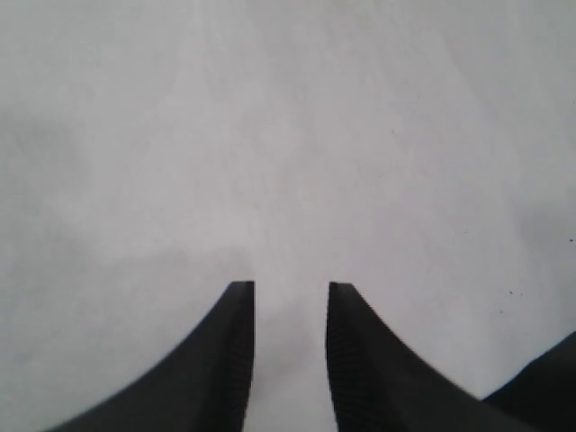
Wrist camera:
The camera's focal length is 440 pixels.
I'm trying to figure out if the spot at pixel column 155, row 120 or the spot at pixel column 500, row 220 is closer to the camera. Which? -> spot at pixel column 155, row 120
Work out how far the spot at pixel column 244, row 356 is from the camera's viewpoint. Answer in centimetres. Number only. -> 8.9
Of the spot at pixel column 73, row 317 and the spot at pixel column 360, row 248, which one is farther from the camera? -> spot at pixel column 360, row 248
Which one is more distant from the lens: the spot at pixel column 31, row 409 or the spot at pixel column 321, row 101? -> spot at pixel column 321, row 101
